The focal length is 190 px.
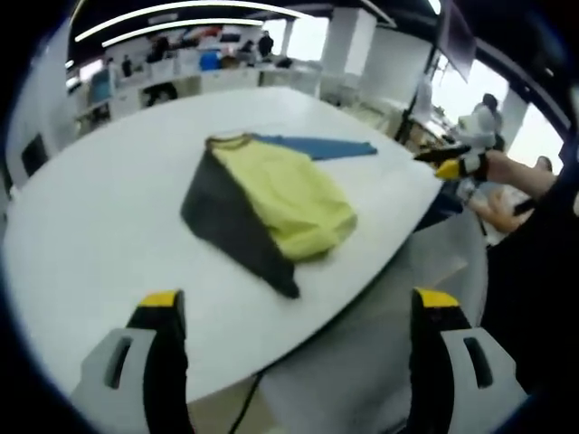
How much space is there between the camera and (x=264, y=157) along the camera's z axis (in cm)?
47.6

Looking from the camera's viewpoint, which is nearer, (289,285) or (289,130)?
(289,285)

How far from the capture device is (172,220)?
302 millimetres

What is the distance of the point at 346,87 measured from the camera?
2.824 meters

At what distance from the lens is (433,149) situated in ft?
1.056

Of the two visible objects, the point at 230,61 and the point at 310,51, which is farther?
the point at 310,51

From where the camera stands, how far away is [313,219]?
0.311 metres

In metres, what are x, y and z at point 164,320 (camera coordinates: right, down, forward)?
(-0.062, 0.051, 0.063)

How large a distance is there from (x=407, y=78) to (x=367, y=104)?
133.6cm

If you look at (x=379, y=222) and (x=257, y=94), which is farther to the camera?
(x=257, y=94)

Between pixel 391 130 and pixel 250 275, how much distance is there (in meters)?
2.457

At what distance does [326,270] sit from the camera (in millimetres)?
296

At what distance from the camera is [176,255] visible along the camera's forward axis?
25.9cm

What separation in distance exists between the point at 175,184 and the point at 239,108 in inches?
21.36

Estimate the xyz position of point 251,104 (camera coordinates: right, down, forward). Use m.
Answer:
(-0.211, -0.503, 0.784)

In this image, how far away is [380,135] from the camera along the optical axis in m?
0.794

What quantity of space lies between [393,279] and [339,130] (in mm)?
604

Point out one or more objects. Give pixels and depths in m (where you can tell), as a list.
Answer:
- blue sleeve (317, 146): 0.569 m
- dark sleeve (226, 227): 0.303 m
- white table (90, 227)
